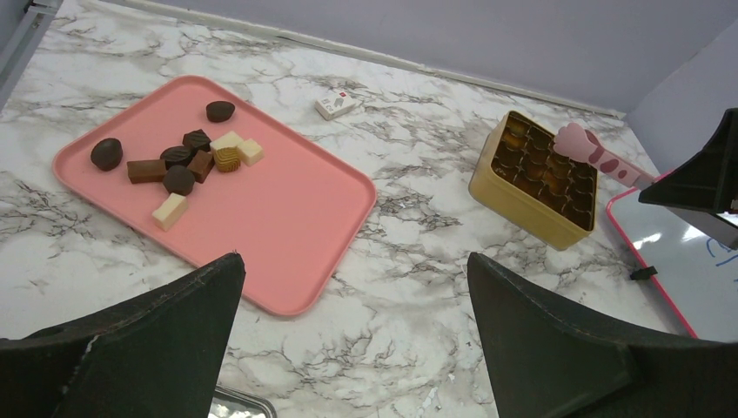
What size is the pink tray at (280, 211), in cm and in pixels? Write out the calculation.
Physical size ≈ 30.9 cm
Edges: (113, 117), (340, 258)
Size in the image = √((340 - 113)² + (258 - 117)²) = 267 px
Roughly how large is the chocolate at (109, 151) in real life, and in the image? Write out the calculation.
Physical size ≈ 3.3 cm
Edges: (96, 165), (119, 142)
Size in the image = √((119 - 96)² + (165 - 142)²) = 33 px
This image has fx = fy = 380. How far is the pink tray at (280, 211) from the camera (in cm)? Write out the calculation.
Depth = focal length × physical size / size in the image = 380 × 30.9 / 267 = 44.0 cm
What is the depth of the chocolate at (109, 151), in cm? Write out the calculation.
Depth = focal length × physical size / size in the image = 380 × 3.3 / 33 = 38.0 cm
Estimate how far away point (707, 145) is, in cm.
37.2
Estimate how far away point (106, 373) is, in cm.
7.1
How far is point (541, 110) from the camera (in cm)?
79.1
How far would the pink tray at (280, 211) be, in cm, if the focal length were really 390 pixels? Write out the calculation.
Depth = focal length × physical size / size in the image = 390 × 30.9 / 267 = 45.1 cm
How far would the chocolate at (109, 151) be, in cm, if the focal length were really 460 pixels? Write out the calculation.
Depth = focal length × physical size / size in the image = 460 × 3.3 / 33 = 46.0 cm
